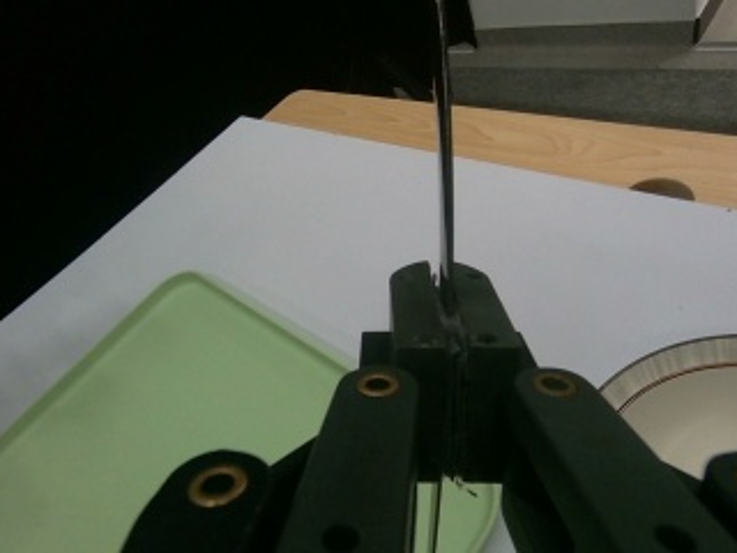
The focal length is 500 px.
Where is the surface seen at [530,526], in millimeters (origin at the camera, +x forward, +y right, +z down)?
(69, 23, 35)

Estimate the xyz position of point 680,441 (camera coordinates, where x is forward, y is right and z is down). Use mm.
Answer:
(212, 137, 72)

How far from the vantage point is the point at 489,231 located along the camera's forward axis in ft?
1.282

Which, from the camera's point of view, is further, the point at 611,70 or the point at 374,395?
the point at 611,70

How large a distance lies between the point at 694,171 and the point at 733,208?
0.068 m

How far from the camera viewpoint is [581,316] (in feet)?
1.026

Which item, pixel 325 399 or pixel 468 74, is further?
pixel 468 74

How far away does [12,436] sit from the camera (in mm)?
442

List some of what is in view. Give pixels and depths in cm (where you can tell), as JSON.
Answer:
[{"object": "tray", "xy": [137, 390], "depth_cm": 42.6}, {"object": "handle", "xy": [443, 173]}]

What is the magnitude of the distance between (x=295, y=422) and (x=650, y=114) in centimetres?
137.8

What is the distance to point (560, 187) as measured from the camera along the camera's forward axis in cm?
39.1

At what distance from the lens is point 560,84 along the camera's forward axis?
1.545 m

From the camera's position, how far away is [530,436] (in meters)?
0.065

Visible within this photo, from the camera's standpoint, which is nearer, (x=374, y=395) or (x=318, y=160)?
(x=374, y=395)

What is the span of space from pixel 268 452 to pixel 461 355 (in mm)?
289

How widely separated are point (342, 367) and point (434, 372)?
0.903 feet

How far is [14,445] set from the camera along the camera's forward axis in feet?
1.444

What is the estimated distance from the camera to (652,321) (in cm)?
29.2
